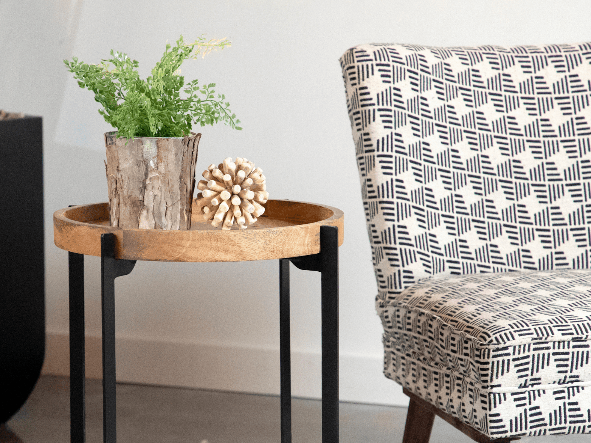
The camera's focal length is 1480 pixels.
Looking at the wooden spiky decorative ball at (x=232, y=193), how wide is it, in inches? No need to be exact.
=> Roughly 4 inches.
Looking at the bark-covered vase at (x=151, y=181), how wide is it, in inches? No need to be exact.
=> Roughly 5 inches.
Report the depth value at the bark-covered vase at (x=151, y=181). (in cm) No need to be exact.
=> It's 194 centimetres away.
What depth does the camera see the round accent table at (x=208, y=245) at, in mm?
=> 1862 millimetres, roughly.
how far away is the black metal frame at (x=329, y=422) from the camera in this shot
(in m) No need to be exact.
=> The black metal frame at (x=329, y=422) sits about 1.96 metres away.
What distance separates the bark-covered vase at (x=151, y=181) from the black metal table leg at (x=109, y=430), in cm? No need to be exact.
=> About 33 centimetres, straight-line.
